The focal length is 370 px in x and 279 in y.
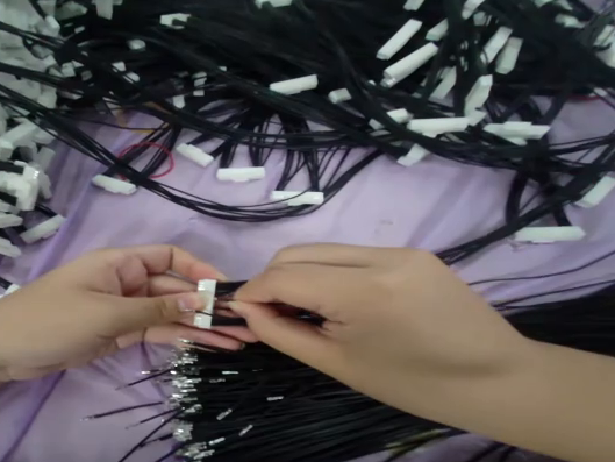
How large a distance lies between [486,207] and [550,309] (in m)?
0.091

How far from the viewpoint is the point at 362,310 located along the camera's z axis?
0.410 ft

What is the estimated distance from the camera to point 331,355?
0.471ft

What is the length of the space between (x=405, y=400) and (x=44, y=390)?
16.3 cm

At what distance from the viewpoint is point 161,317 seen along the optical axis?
0.151m

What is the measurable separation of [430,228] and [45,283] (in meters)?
0.227

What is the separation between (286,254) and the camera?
15.7 cm

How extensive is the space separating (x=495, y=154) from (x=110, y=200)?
260mm

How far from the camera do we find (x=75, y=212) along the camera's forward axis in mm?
213

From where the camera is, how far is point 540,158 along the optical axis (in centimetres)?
32.4

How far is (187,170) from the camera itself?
26.6cm

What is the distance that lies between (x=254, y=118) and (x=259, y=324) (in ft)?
0.754

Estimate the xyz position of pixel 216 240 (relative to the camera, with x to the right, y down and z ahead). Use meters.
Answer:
(-0.054, 0.007, 0.219)

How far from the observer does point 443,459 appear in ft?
0.561

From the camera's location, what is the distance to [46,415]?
0.135m

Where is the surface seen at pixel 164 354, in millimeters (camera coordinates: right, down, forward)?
(-73, 87, 175)

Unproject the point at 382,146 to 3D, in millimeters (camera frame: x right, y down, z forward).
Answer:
(45, -75, 306)
